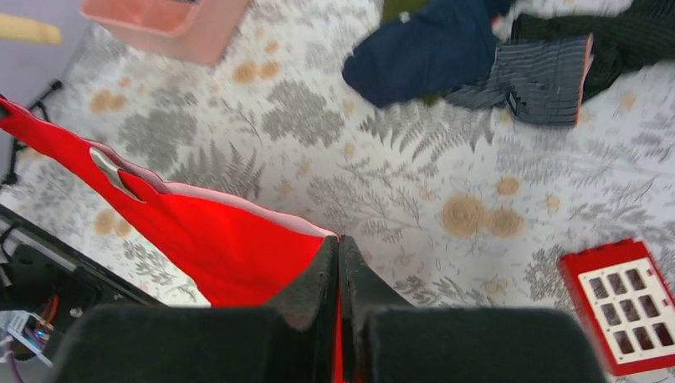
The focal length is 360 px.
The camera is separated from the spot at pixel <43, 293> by 50.1 cm.
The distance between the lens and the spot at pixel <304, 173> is 45.6 cm.
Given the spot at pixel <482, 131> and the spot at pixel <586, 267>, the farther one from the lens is the spot at pixel <482, 131>.
